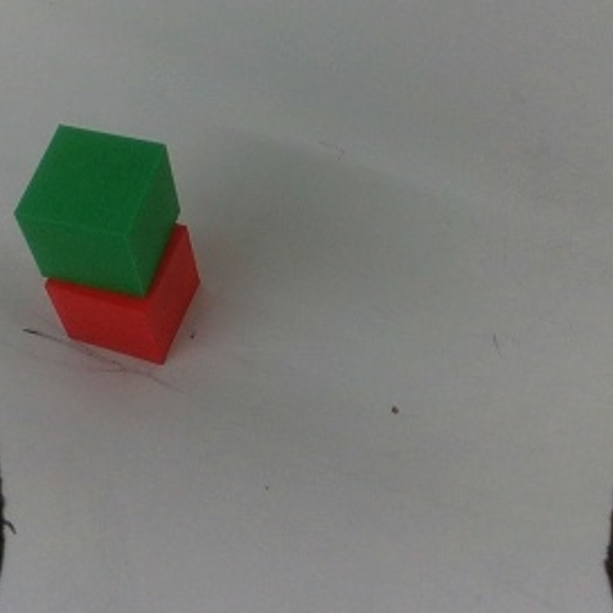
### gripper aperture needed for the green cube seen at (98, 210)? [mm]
65 mm.

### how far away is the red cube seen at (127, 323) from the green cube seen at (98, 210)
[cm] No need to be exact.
7 cm.

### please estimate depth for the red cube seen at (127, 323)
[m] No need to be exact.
0.46 m.

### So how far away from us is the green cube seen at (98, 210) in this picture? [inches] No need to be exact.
16 in.

